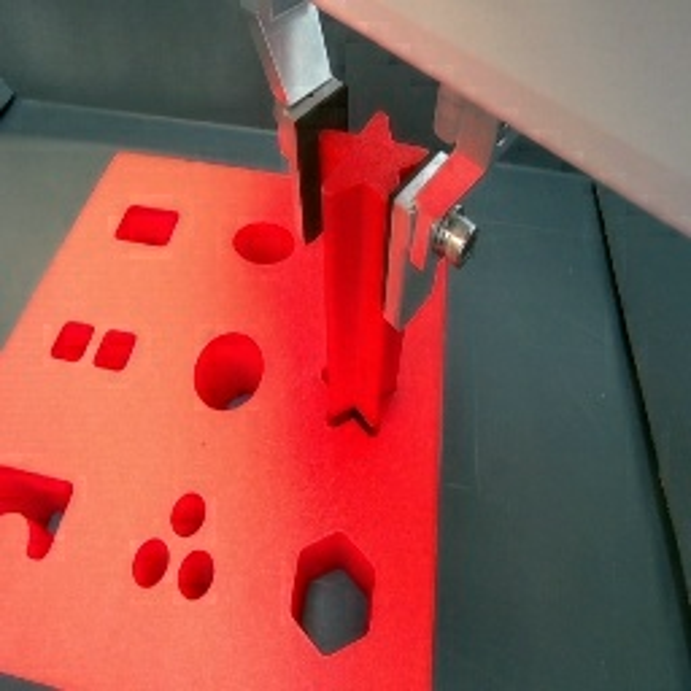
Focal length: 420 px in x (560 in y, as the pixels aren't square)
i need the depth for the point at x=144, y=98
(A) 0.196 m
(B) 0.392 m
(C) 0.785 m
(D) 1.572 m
B

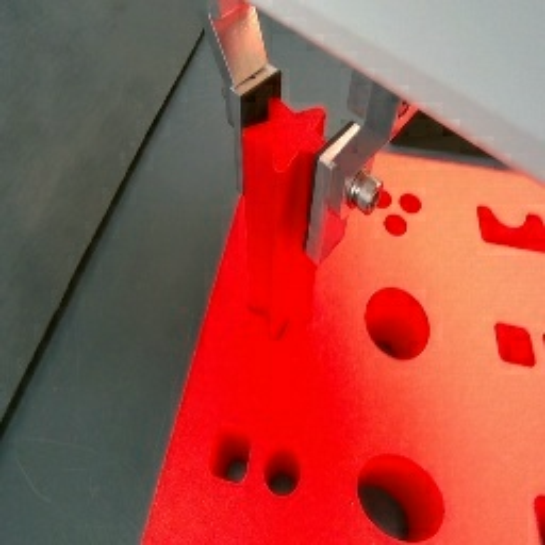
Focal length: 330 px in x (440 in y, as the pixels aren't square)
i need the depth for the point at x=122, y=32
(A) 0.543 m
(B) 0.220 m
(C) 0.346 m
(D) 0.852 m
C

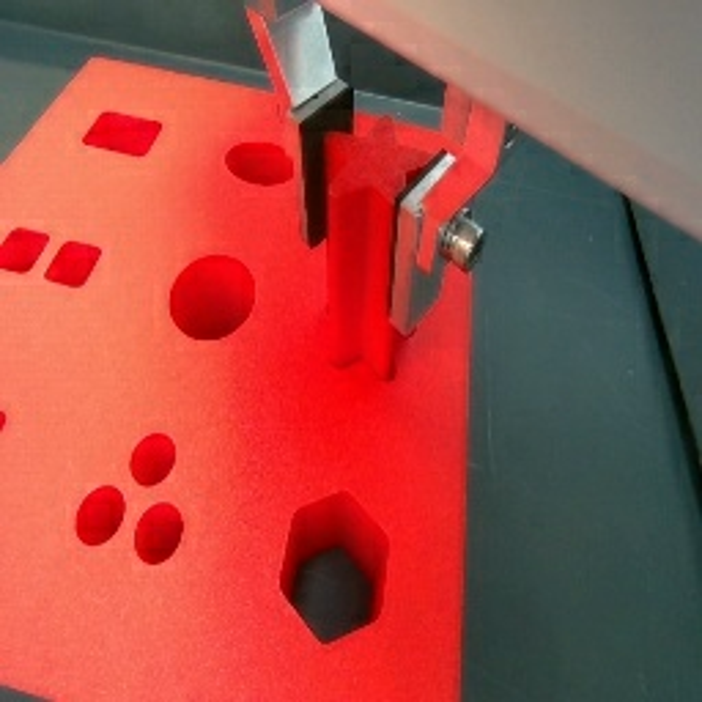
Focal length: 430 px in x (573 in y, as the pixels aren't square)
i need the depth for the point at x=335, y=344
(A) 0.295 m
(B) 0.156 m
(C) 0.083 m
B

